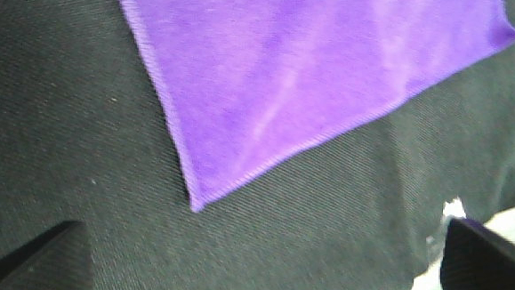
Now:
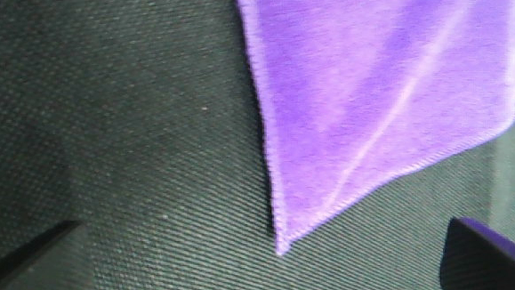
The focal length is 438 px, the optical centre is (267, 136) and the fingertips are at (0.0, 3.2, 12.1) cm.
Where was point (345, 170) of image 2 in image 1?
[246, 144]
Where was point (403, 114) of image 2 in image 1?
[294, 99]
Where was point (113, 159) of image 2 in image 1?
[46, 139]
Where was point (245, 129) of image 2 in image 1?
[151, 114]
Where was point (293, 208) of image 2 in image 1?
[202, 175]
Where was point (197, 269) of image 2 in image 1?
[127, 225]
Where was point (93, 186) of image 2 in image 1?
[34, 158]
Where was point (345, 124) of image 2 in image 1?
[239, 107]
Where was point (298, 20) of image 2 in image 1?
[182, 32]
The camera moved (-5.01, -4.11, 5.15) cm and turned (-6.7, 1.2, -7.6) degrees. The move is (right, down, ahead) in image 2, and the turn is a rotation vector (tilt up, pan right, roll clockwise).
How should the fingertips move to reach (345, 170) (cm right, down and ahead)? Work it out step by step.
Match in image 1: (246, 144)
Lens distortion: small
Without the rotation = (246, 144) rotated by (6.7, -1.2, 7.6) degrees = (239, 89)
Disparity in x = 239 - 345 = -106 px
Pixels from centre = 239 - 267 = -28 px
Depth = (focal length · move right - pixels from centre · move ahead) / disparity = (438 · (-5.01) - (-28) · 5.15) / (-106) = (-2194.38 - (-144.2)) / (-106) = -2050.18 / (-106) = 19.3 cm
Right of the camera = (x - centre x) · depth / focal length = (345 - 267) · 19.3 / 438 = 3.4 cm
Down from the camera = (y - centre y) · depth / focal length = (170 - 136) · 19.3 / 438 = 1.5 cm
From the fingertips = (right, down, depth) - fingertips = (3.4, 1.5, 19.3) - (0.0, 3.2, 12.1) = (3.4, -1.7, 7.2) cm
Would the fingertips close on that exact spot? no
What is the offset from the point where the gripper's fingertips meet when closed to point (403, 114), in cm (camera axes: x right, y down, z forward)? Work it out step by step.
Match in image 1: (294, 99)
Lens distortion: small
Without the rotation = (294, 99) rotated by (6.7, -1.2, 7.6) degrees = (293, 50)
Disparity in x = 293 - 403 = -110 px
Pixels from centre = 293 - 267 = 26 px
Depth = (focal length · move right - pixels from centre · move ahead) / disparity = (438 · (-5.01) - 26 · 5.15) / (-110) = (-2194.38 - 133.9) / (-110) = -2328.28 / (-110) = 21.2 cm
Right of the camera = (x - centre x) · depth / focal length = (403 - 267) · 21.2 / 438 = 6.6 cm
Down from the camera = (y - centre y) · depth / focal length = (114 - 136) · 21.2 / 438 = -1.1 cm
From the fingertips = (right, down, depth) - fingertips = (6.6, -1.1, 21.2) - (0.0, 3.2, 12.1) = (6.6, -4.3, 9.1) cm
Would the fingertips close on that exact spot? no
